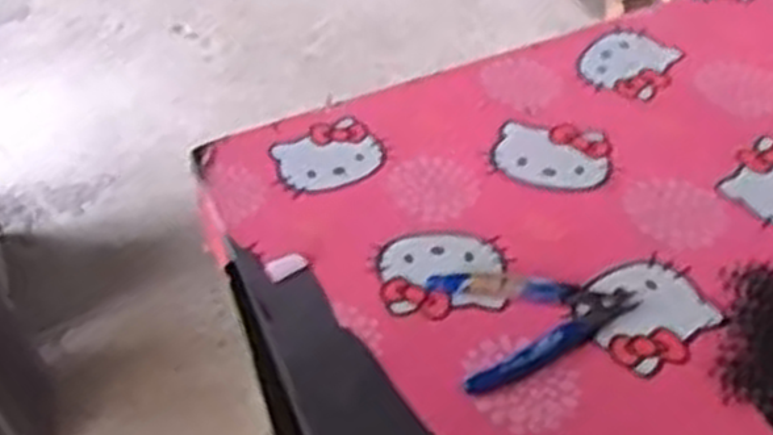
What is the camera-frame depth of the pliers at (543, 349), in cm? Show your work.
Edges: (429, 291), (627, 292)
Real size parallel to the image plane: about 11.8 cm
Size in pixels = sqrt((627 - 429)^2 + (292 - 291)^2) = 198 px
Focal length: about 1020 px
Depth = focal length * real size / size in pixels = 1020 * 11.8 / 198 = 60.8 cm
